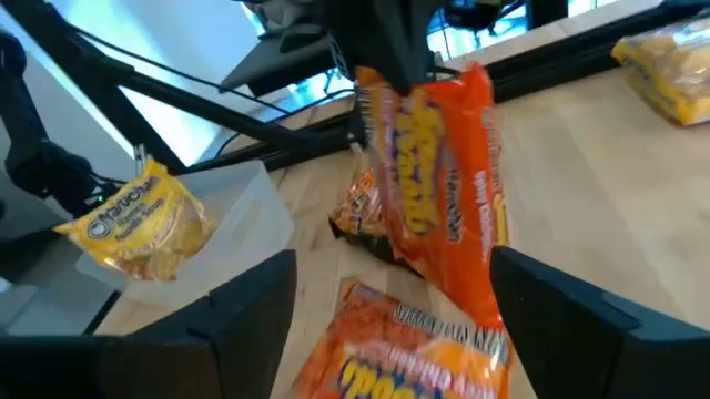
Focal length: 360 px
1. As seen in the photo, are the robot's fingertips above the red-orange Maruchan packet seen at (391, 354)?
Yes.
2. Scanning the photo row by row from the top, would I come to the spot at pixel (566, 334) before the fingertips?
No.
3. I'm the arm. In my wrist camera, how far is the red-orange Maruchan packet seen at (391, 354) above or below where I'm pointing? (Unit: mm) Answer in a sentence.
In the gripper frame, the vertical correction needed to align with the red-orange Maruchan packet seen at (391, 354) is 101 millimeters down.
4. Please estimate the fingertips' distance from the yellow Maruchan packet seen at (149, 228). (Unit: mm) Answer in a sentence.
From the end effector fingertips to the yellow Maruchan packet seen at (149, 228) it is 375 millimeters.
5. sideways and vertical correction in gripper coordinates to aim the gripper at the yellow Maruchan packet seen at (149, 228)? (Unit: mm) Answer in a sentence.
Aligning the claw with the yellow Maruchan packet seen at (149, 228) in the tool frame takes 245 millimeters left and 112 millimeters down.
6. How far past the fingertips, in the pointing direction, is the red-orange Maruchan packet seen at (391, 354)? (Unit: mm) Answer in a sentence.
Measured along the approach axis, the fingertips are short of the red-orange Maruchan packet seen at (391, 354) by 69 millimeters.
